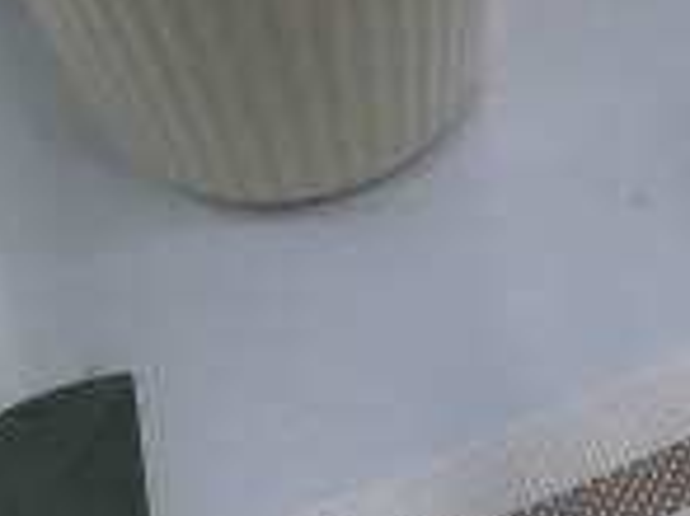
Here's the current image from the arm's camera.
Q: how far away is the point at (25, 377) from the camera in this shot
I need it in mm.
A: about 198 millimeters
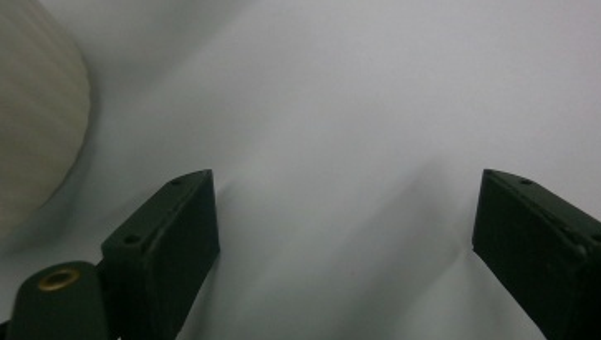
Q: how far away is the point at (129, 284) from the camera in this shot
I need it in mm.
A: about 61 millimeters
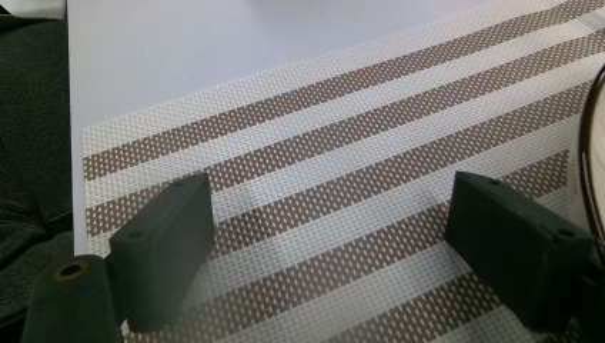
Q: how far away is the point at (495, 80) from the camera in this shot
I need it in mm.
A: about 134 millimeters
